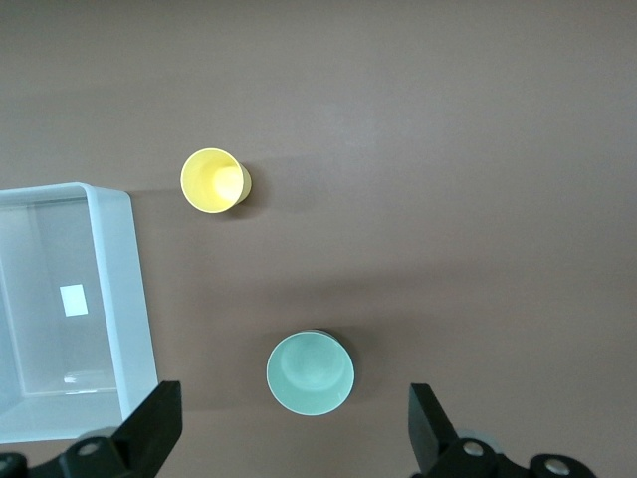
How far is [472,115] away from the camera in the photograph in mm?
506

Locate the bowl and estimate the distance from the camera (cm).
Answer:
(311, 373), 57.1 cm

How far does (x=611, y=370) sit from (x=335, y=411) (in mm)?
399

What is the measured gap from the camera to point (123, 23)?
51.6 centimetres

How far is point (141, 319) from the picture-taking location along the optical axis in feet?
1.810

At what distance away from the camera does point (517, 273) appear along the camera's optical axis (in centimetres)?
53.4

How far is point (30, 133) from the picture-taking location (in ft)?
1.787

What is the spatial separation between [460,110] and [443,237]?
0.170m

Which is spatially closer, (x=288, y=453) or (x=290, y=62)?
(x=290, y=62)

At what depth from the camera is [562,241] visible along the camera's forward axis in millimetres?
524

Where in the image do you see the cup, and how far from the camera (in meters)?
[214, 181], 0.535 meters

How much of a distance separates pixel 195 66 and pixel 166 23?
67mm

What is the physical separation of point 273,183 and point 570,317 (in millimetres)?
458

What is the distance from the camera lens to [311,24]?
503 mm

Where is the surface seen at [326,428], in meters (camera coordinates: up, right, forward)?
(-0.282, 0.008, 0.583)

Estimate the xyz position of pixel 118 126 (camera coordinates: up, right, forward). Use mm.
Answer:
(163, -284, 537)

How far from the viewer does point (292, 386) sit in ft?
1.851

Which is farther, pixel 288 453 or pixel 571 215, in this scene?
pixel 288 453
